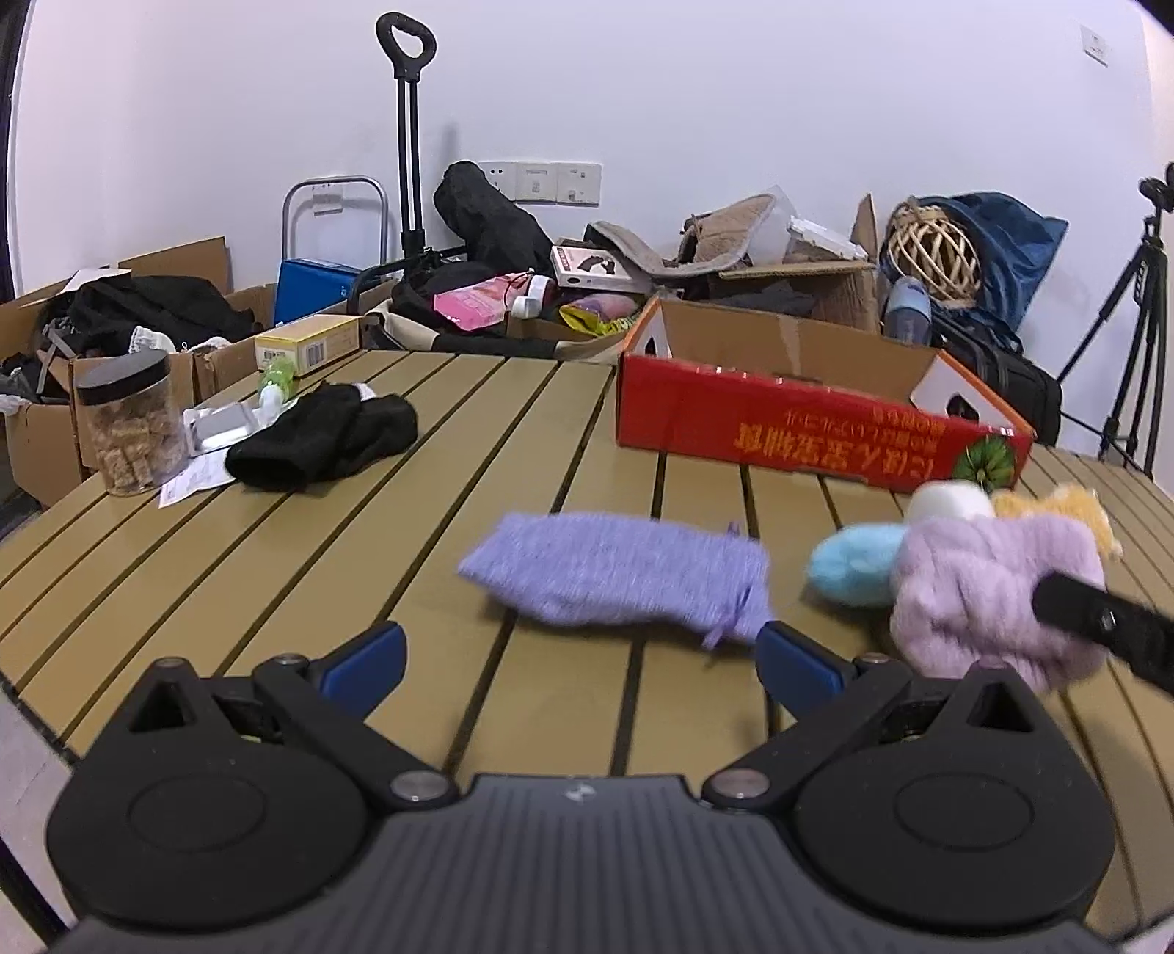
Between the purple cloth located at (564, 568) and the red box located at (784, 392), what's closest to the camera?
The purple cloth
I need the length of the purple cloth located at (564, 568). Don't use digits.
Thirteen centimetres
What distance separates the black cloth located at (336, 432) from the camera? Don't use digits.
Thirty-five centimetres
